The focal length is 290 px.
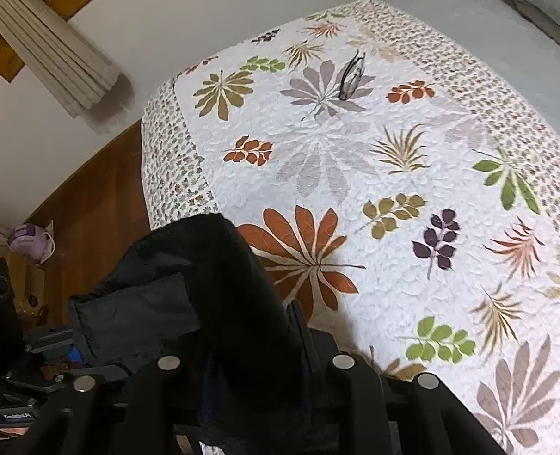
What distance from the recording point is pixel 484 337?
0.279 metres

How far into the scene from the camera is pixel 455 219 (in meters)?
0.343

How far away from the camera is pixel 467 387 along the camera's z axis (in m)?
0.260

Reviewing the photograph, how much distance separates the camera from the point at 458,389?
0.262 meters

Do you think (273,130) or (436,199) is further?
(273,130)

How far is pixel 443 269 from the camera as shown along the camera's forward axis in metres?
0.326

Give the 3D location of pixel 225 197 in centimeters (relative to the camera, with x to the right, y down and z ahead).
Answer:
(-8.3, -4.7, 43.0)

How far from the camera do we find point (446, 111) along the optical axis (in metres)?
0.404

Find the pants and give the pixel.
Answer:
[209,291]

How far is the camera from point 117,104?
1083mm

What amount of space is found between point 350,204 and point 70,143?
56.11 inches

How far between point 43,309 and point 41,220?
61.5cm

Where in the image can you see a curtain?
(38,41)

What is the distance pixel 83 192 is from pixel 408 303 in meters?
1.725

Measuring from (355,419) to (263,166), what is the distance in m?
0.408

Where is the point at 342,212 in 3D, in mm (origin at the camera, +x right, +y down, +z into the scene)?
(87, -21, 385)

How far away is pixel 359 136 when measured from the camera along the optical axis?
426mm

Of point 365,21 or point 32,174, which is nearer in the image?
point 365,21

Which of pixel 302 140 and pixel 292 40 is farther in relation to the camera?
pixel 292 40
